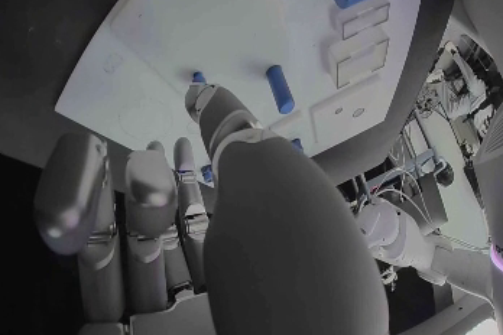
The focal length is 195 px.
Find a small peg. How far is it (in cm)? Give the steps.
Location: (281, 87)
Edge pixels: (271, 66), (289, 113)
Span in pixels = √((289 - 271)² + (113 - 66)²) = 50 px
Physical span ≈ 4.0 cm
Depth = focal length × physical span / span in pixels = 195 × 4.0 / 50 = 15.6 cm
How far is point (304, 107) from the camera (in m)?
0.248
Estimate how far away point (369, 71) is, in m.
0.178
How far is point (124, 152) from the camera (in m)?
0.241
